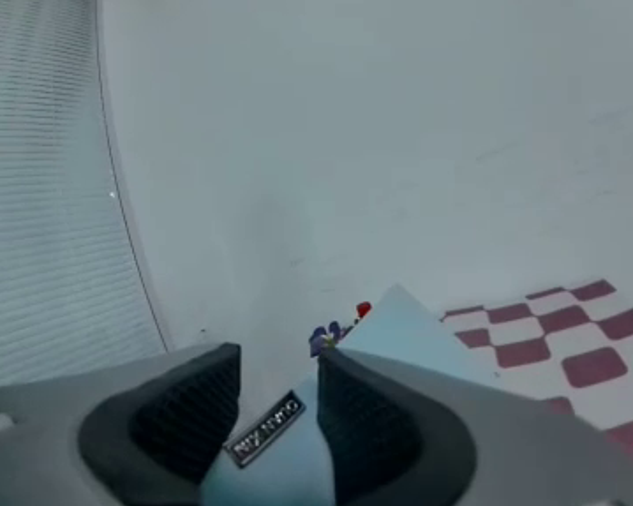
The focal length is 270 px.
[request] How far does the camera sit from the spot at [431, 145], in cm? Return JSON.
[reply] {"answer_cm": 52.7}
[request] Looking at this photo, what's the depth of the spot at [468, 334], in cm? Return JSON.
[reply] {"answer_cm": 48.2}
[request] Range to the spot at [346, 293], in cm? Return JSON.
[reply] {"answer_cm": 70.9}
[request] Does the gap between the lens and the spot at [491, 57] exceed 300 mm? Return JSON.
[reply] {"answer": true}
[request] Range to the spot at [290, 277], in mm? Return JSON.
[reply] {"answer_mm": 774}
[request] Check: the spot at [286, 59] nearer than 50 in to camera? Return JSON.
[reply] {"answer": true}
